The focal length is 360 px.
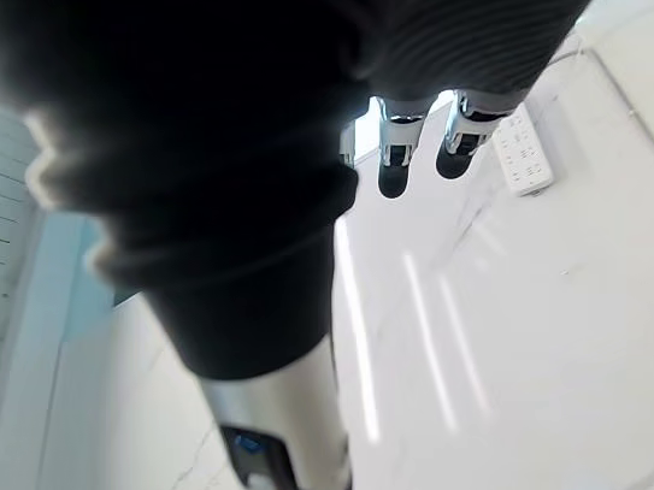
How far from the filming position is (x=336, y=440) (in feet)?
0.22

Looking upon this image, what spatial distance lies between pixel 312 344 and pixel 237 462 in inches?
1.04

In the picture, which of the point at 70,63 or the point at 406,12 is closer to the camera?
the point at 70,63

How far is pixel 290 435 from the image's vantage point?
61 millimetres

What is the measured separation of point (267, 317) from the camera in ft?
0.17

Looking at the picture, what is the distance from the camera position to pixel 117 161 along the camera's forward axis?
0.04 m

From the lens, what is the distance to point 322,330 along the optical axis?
2.41 inches

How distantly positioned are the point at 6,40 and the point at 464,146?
0.15m

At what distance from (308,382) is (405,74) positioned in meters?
0.07

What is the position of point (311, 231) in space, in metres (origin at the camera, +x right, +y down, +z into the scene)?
(-0.002, -0.002, 0.054)

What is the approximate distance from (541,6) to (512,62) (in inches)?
0.68

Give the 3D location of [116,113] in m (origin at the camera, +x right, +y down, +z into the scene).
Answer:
(-0.024, -0.015, 0.041)

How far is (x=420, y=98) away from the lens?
103 millimetres

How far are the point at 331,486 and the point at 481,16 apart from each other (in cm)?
9.1

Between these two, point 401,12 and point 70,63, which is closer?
point 70,63

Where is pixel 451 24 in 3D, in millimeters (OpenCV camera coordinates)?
(22, -40, 68)

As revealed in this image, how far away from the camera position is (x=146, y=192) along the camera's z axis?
0.149ft

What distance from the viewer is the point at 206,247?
0.05m

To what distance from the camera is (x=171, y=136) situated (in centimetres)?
4.3

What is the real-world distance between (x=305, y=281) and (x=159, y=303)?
0.071 ft
